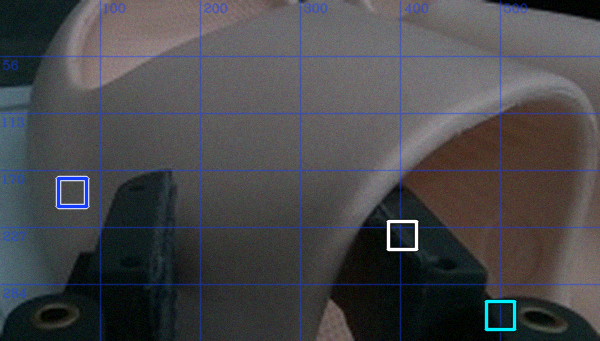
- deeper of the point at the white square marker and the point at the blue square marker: the point at the blue square marker
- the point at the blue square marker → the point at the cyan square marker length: 9.7 cm
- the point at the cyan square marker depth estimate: 7.3 cm
